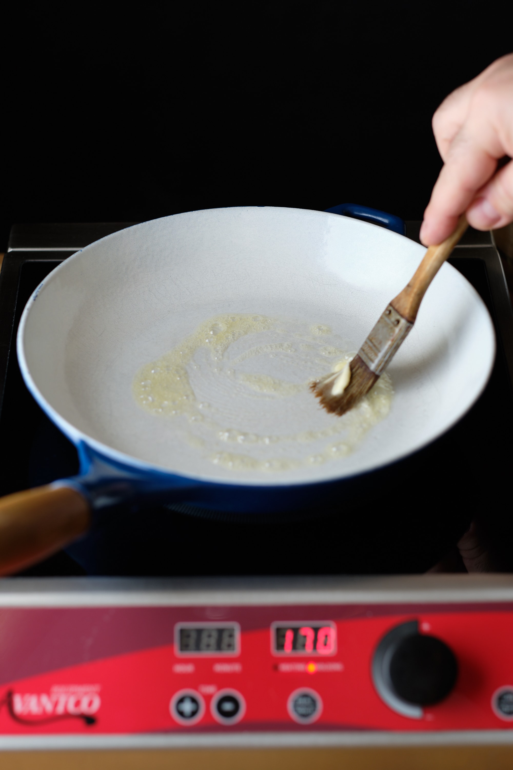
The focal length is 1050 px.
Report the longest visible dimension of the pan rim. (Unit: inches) 8.7 inches
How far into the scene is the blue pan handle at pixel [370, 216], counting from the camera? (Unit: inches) 27.9 inches
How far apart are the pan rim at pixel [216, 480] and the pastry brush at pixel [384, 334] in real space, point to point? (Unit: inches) 6.4 inches
